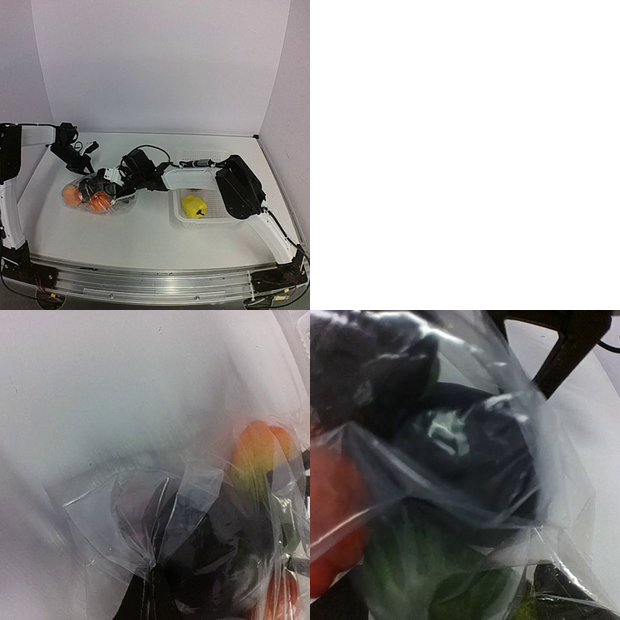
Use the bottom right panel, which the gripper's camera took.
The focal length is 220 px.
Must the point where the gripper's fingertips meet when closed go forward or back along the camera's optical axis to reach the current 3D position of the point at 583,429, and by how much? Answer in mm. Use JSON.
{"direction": "forward", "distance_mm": 155}

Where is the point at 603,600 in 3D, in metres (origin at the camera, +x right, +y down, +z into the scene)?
(0.142, 0.135, 0.166)

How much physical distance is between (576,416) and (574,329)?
0.190 meters

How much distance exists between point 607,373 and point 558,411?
1.041 ft

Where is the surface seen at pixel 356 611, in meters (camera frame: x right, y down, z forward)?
(-0.045, 0.063, 0.072)

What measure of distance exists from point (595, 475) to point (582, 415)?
8.5 cm

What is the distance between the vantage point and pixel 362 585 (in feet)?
0.262

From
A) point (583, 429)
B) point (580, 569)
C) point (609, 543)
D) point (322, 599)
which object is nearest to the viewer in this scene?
point (322, 599)

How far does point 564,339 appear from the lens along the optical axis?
9.3 centimetres

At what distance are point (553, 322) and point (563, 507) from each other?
0.498 feet

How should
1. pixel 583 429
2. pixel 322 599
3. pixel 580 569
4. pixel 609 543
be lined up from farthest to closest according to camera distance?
pixel 583 429 → pixel 609 543 → pixel 580 569 → pixel 322 599

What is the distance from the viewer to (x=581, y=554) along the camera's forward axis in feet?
0.572

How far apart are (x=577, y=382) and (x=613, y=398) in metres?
0.125

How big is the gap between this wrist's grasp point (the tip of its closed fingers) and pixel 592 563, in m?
0.160

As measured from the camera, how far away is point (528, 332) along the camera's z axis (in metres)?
0.302

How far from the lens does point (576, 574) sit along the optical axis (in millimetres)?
164

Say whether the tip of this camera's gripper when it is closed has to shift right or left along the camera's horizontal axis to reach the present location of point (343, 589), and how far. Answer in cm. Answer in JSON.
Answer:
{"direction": "left", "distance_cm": 4.0}

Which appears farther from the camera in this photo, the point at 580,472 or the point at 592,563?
the point at 580,472

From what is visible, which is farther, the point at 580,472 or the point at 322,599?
the point at 580,472

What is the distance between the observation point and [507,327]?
11.10 inches

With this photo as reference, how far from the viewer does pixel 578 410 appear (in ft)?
0.854

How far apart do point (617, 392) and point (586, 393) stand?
0.609 ft

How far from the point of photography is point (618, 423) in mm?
312

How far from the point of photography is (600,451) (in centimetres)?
24.8

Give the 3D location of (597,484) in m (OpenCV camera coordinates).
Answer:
(0.148, 0.022, 0.219)

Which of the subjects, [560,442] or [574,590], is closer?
[574,590]

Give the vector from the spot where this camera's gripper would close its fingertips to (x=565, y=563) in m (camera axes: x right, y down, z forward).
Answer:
(0.092, 0.031, 0.071)
